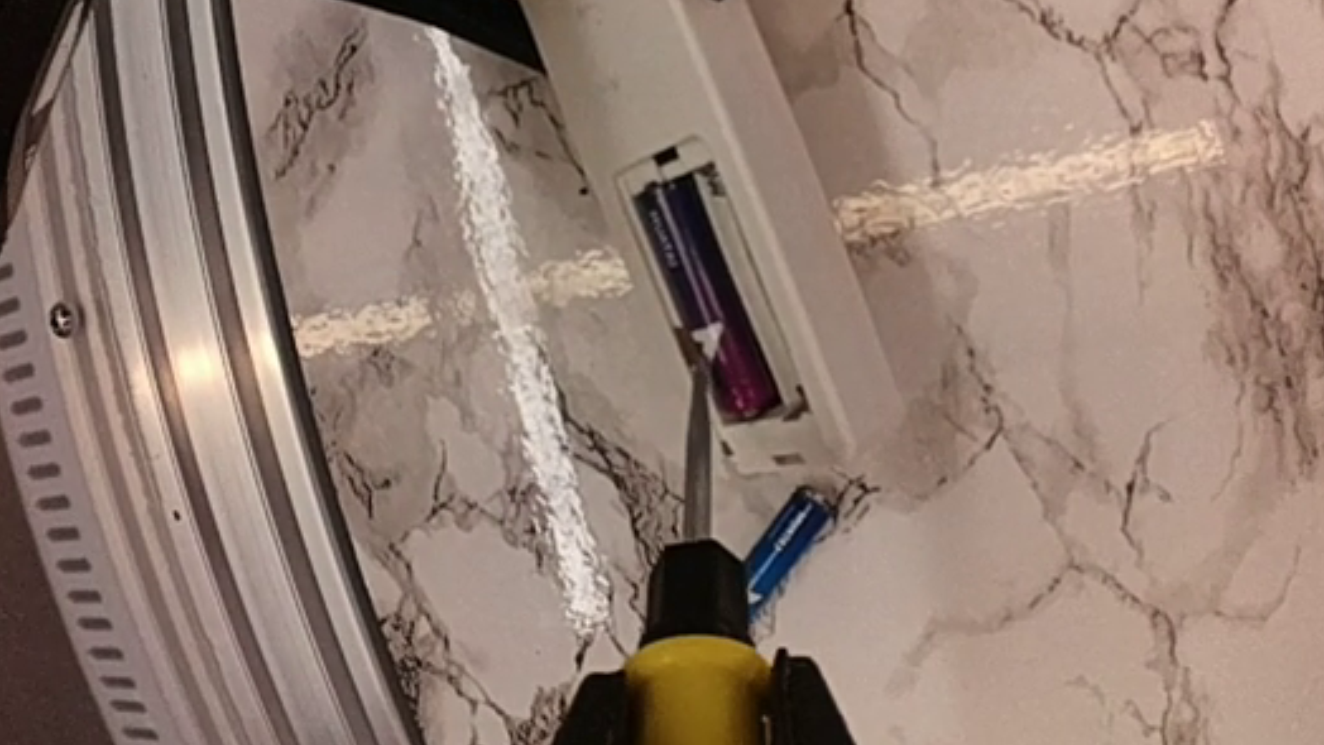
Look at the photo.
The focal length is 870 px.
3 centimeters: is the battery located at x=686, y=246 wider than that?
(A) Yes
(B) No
(B) No
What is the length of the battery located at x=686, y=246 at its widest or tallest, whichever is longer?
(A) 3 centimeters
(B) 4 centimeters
(B) 4 centimeters
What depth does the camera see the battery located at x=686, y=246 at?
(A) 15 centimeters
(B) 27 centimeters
(A) 15 centimeters
